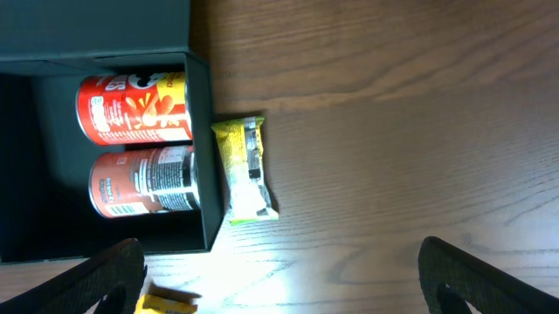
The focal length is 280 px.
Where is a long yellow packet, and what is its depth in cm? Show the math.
Position in the image: (238, 132)
Opposite edges: (237, 120), (252, 221)
Size in pixels = √((252 - 237)² + (221 - 120)²) = 102 px
Physical size ≈ 11.6 cm
Distance = focal length · physical size / size in pixels = 280 · 11.6 / 102 = 31.8 cm
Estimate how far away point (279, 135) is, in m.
0.326
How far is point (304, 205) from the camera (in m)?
0.342
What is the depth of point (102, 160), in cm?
27.3
